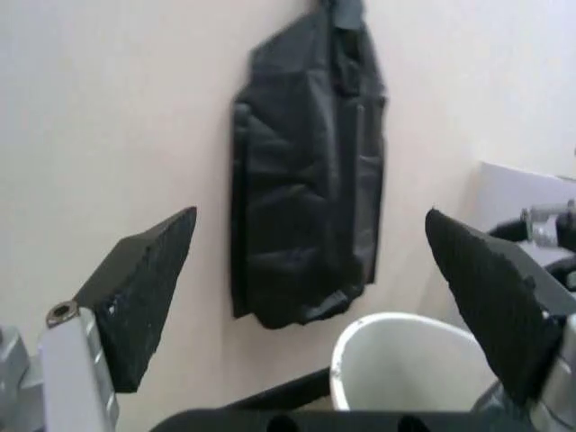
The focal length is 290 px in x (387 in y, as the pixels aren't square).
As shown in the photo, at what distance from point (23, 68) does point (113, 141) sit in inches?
3.61

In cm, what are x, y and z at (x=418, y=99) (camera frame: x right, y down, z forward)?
(27.6, -18.8, 60.7)

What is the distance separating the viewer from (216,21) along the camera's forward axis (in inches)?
14.73

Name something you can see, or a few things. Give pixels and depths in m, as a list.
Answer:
- bin (405, 355): 0.408 m

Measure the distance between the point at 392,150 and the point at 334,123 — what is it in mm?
220

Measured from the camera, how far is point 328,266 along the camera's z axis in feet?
1.473

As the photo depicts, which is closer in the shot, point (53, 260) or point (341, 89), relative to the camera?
point (53, 260)

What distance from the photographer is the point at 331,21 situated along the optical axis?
0.418m

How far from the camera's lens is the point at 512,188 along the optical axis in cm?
70.5

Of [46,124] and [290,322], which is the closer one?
[46,124]

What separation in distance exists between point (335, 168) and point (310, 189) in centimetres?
4.7

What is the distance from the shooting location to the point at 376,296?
0.683 meters

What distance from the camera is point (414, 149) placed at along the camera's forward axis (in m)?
0.635

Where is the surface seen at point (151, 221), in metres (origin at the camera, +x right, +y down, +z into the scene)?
(-0.181, 0.003, 0.387)

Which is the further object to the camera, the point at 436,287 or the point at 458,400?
the point at 436,287

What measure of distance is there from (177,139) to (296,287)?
227 mm

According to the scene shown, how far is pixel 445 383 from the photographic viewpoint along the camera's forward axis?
0.400 metres

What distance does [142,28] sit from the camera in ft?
1.097
